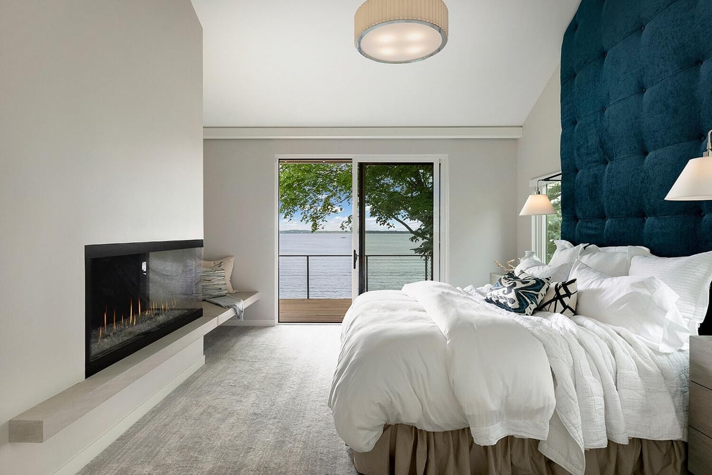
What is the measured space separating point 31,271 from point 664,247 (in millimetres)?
3284

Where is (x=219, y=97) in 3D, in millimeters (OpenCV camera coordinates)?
(-1424, -1455, 4699)

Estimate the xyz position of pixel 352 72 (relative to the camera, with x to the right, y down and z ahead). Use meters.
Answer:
(-0.04, -1.58, 4.32)

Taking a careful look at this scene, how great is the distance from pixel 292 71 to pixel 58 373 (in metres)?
3.23

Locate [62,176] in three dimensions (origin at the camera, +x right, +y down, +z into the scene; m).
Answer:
(-1.36, -0.28, 2.09)

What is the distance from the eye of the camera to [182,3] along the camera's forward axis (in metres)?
3.34

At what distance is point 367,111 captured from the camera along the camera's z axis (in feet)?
16.3

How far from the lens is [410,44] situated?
2611mm

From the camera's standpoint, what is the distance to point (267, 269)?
5.43 m

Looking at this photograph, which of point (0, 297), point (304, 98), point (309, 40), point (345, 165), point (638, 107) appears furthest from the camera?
point (345, 165)

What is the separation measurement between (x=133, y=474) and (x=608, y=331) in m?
2.39

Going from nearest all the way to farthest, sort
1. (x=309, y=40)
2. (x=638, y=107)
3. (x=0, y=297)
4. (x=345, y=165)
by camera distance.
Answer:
(x=0, y=297) < (x=638, y=107) < (x=309, y=40) < (x=345, y=165)

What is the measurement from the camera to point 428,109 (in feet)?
16.2

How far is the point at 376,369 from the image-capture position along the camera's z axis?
2037mm

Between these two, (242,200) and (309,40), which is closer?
(309,40)

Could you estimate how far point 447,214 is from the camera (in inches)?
213

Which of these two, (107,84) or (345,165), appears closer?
(107,84)

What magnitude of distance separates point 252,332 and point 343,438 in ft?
11.1

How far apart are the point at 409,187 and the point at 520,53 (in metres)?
1.95

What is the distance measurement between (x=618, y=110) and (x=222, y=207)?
419 cm

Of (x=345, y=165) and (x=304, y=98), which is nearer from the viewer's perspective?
(x=304, y=98)

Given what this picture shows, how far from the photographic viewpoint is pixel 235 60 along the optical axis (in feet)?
13.5

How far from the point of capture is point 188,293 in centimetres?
360
